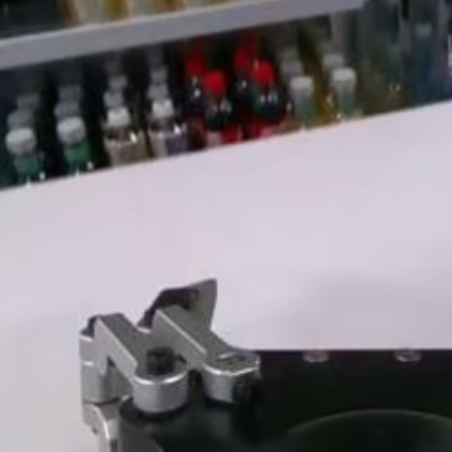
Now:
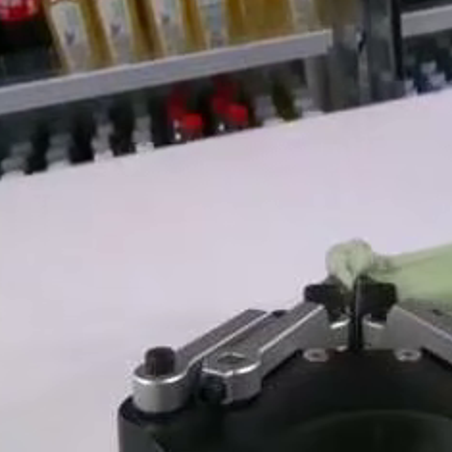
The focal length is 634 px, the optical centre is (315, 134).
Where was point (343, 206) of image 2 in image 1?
[433, 251]
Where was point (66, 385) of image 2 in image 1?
out of view
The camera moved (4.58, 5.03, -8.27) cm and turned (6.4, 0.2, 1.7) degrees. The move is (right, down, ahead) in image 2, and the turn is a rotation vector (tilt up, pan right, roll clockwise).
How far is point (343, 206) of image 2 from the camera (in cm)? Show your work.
Match in image 1: (433, 251)
Lens distortion: small
Corrected for the turn = (433, 251) rotated by (-6.4, -0.2, -1.7) degrees = (438, 322)
Parallax in y = 322 - 206 = 116 px
Pixels from centre = 322 - 134 = 188 px
Depth = (focal length * move down - pixels from centre * move ahead) / parallax = (634 * 5.03 - 188 * (-8.27)) / 116 = (3189.02 - (-1554.76)) / 116 = 4743.78 / 116 = 40.9 cm
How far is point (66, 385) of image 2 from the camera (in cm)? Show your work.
Match in image 1: out of view, so can't triangulate
Estimated depth ≈ 28.9 cm
